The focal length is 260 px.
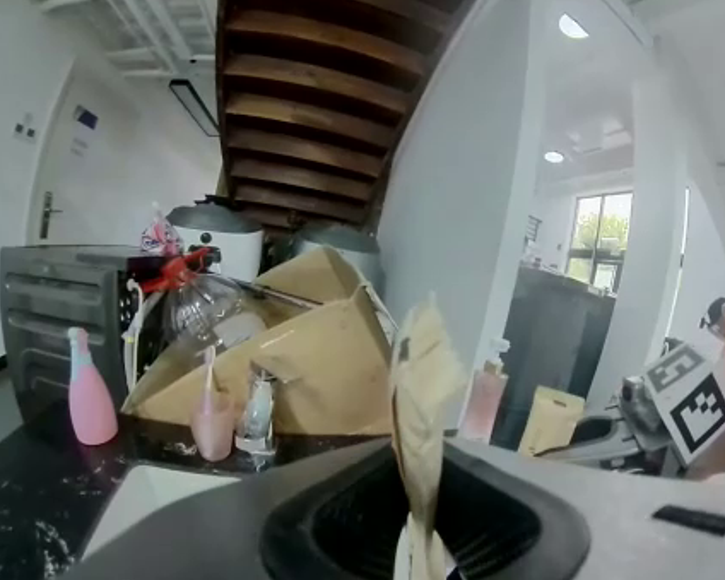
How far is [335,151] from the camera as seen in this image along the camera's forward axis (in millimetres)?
1957

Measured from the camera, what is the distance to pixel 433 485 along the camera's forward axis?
77mm

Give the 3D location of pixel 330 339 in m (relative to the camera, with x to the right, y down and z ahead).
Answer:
(-0.056, 0.085, 0.445)

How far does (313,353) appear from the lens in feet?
1.479

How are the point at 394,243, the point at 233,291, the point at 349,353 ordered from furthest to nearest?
1. the point at 394,243
2. the point at 233,291
3. the point at 349,353

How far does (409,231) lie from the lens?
1688mm

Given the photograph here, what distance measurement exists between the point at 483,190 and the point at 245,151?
184.7 cm

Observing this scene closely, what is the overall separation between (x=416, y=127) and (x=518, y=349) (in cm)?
196.1

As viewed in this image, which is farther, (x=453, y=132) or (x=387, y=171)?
(x=387, y=171)

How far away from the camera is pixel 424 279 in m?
1.319

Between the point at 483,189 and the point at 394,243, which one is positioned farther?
the point at 394,243

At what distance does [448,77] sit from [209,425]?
2.137 meters

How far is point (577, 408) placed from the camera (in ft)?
0.577

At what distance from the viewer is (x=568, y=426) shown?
7.00 inches

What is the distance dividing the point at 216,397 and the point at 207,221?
1.083 metres

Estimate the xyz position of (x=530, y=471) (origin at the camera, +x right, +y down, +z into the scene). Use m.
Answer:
(0.050, 0.056, 0.057)

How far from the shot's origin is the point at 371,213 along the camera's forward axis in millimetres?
2529

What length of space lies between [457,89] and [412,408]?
180.0cm

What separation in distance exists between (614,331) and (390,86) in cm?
199.9

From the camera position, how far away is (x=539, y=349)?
91.1cm

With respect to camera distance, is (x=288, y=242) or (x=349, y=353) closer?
(x=349, y=353)

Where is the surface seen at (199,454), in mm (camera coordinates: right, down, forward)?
(-305, 280, 387)

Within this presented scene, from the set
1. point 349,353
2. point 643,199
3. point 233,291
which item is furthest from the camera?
point 643,199
